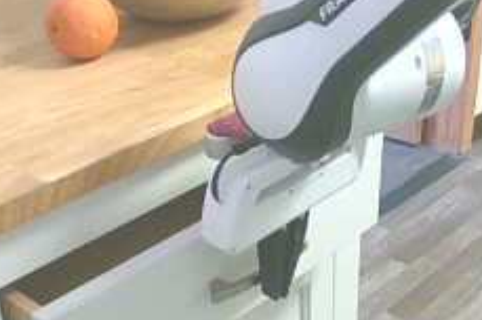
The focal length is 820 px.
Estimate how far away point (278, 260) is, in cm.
75.5
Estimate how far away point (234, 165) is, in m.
0.650
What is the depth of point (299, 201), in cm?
72.8
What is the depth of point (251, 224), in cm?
67.7
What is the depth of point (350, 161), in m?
0.776
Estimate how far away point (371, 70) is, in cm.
48.8
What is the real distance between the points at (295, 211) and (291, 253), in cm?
5.8
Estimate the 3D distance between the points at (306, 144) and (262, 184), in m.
0.143
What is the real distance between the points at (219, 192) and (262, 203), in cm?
4.5
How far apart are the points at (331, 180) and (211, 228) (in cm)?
14.5
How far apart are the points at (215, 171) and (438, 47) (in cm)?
19.3
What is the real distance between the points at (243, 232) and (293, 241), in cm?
10.2
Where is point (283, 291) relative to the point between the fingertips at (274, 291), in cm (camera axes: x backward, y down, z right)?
1.1, -0.1, 0.8
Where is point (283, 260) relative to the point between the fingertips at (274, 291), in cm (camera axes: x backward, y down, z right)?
3.7, -3.4, 0.8
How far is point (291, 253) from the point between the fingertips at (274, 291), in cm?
5.1
